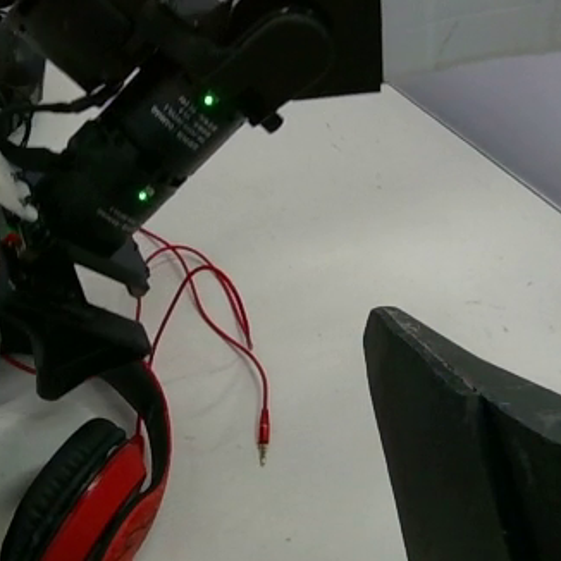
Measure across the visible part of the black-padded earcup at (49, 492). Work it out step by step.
True span ~ 2.2 cm
Endpoints: (34, 482), (71, 507)
Apparent span = sqrt((71 - 34)**2 + (507 - 482)**2) = 45 px
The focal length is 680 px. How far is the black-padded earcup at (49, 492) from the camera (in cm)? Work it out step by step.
Depth = focal length * true span / apparent span = 680 * 2.2 / 45 = 33.2 cm
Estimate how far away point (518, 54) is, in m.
0.278
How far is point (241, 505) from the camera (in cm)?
42.0
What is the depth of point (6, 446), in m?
0.411
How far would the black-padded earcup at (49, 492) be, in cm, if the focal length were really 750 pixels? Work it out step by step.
Depth = focal length * true span / apparent span = 750 * 2.2 / 45 = 36.7 cm
